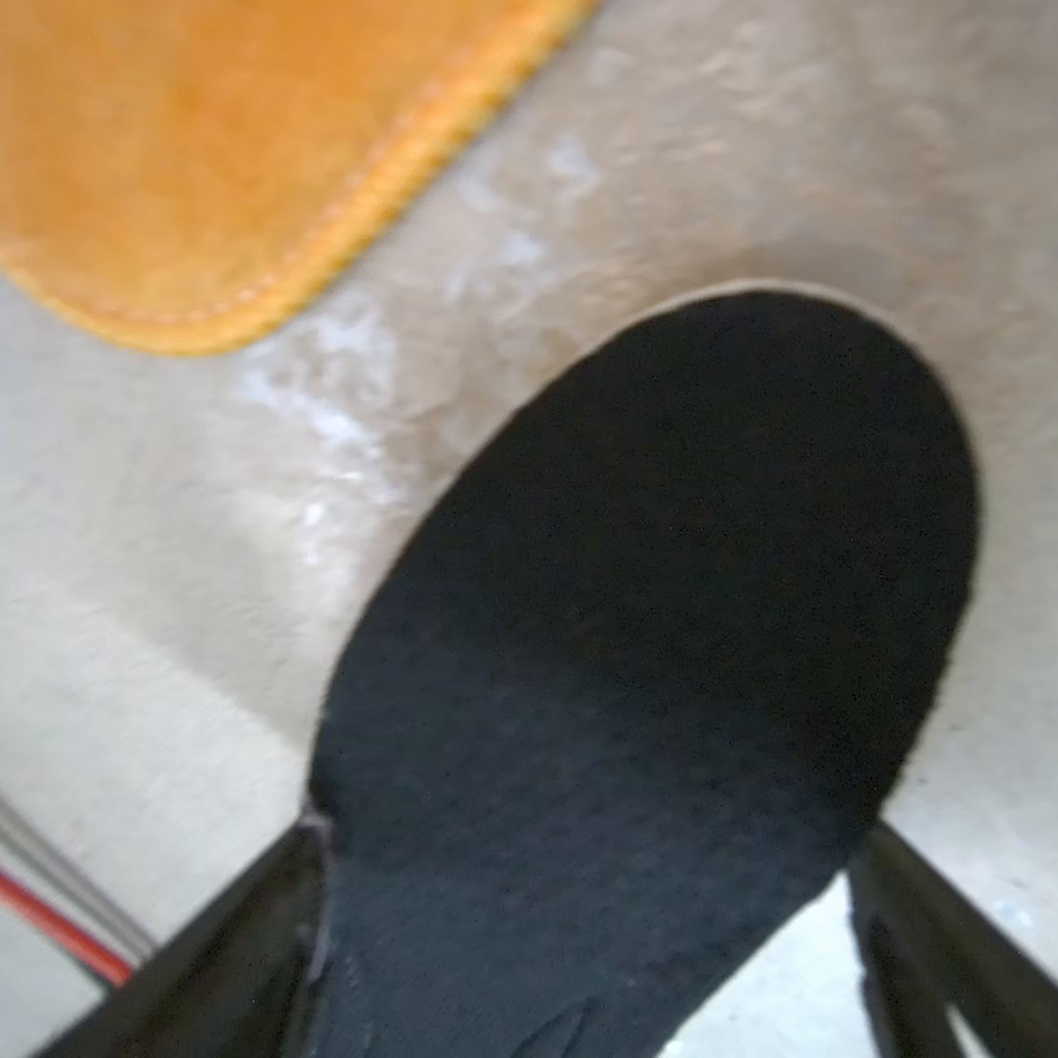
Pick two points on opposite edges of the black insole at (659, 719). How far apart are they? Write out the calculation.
Physical size: about 7.8 cm
Endpoints: (385, 582), (870, 825)
Size in pixels = sqrt((870 - 385)^2 + (825 - 582)^2) = 542 px
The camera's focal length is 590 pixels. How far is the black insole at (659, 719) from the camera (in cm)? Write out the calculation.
Distance = focal length * physical size / size in pixels = 590 * 7.8 / 542 = 8.5 cm
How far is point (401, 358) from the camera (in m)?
0.076
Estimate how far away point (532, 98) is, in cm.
6.4
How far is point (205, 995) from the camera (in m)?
0.066
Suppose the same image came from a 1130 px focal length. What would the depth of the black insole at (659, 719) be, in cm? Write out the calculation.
Distance = focal length * physical size / size in pixels = 1130 * 7.8 / 542 = 16.3 cm
